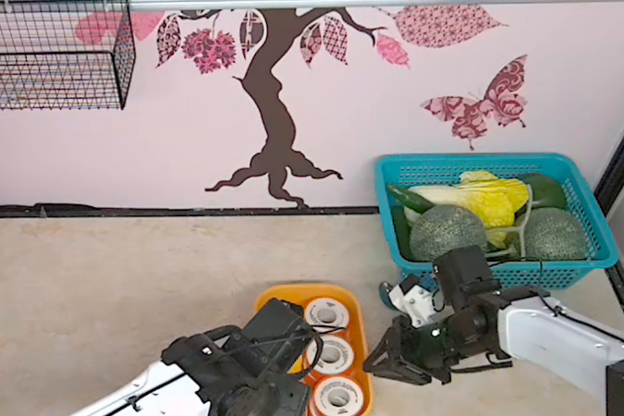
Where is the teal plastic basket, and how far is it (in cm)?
(396, 169), 118.3 cm
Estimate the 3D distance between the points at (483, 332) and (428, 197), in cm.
46.1
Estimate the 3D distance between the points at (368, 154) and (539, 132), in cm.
29.6
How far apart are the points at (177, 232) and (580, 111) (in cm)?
72.1
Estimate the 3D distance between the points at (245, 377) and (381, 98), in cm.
69.7
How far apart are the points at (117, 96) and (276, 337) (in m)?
0.42
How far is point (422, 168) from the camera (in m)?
1.19
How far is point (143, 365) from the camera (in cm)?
103.6
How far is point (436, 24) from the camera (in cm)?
101.8
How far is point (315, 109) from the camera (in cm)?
113.4
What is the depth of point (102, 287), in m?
1.14
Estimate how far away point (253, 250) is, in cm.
119.5
